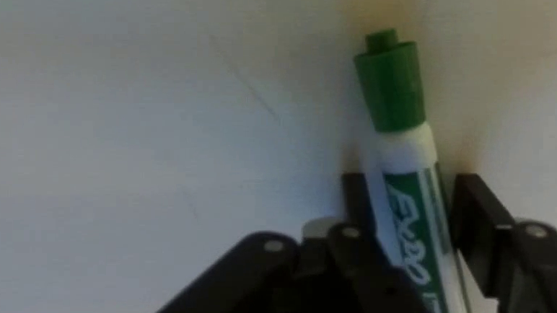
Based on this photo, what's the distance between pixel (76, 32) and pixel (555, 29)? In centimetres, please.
approx. 14.8 cm
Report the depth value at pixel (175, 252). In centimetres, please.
approx. 18.6 cm
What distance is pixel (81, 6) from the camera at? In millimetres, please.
approx. 166 mm
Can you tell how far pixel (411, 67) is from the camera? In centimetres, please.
approx. 15.2 cm
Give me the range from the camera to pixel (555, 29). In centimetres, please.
approx. 15.5 cm
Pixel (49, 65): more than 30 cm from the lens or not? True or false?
false
